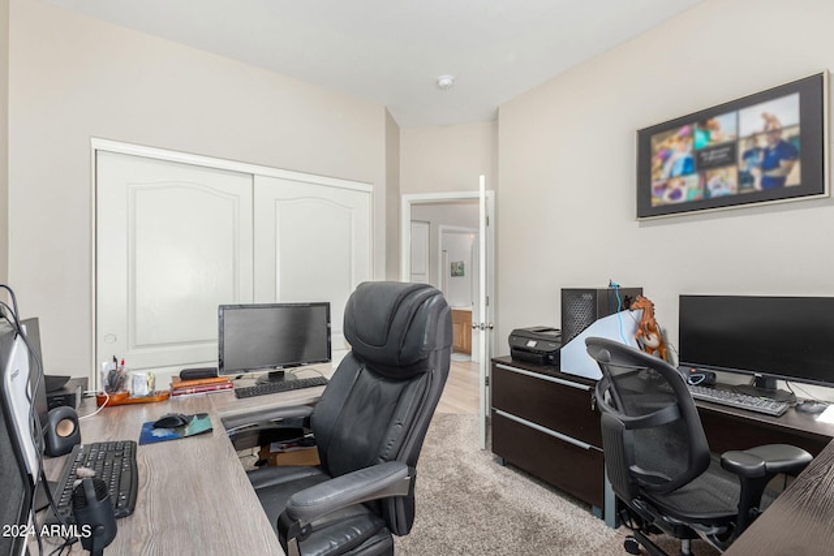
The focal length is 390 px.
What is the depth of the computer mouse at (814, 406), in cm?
155.6
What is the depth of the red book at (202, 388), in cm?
186.7
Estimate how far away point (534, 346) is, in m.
2.523
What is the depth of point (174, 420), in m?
1.393
